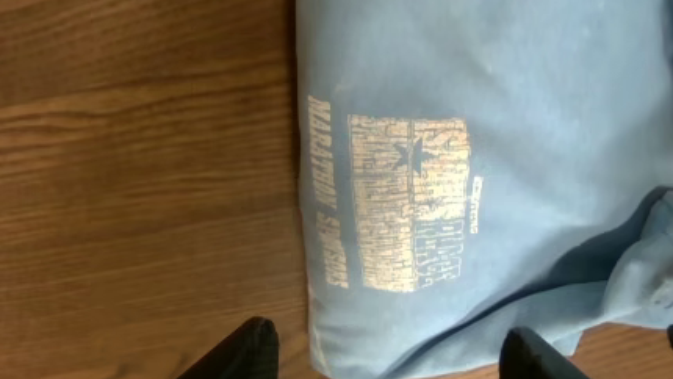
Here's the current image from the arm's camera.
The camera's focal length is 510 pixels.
[request] How far does the camera sit from point column 77, row 105? No need to be exact.
[reply] 10 inches
[request] Verify: point column 46, row 107 has smaller depth from the camera than point column 420, row 101. (yes/no)
[reply] No
[request] Which one's nearer, point column 409, row 138 or point column 7, row 46?
[reply] Point column 409, row 138
